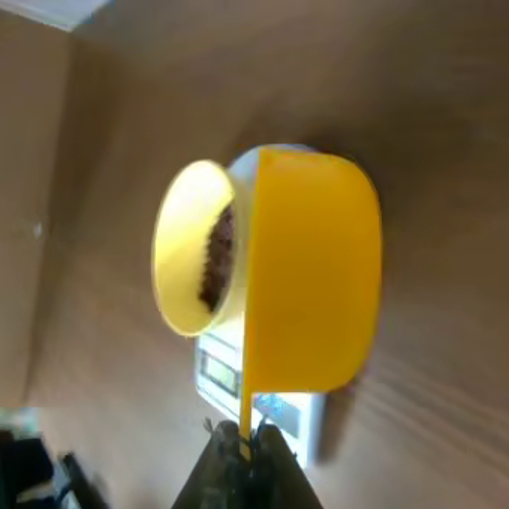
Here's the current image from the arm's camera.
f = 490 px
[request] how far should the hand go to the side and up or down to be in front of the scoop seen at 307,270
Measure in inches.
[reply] 0.4 inches to the right, then 1.1 inches up
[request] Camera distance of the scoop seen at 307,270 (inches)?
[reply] 4.0 inches
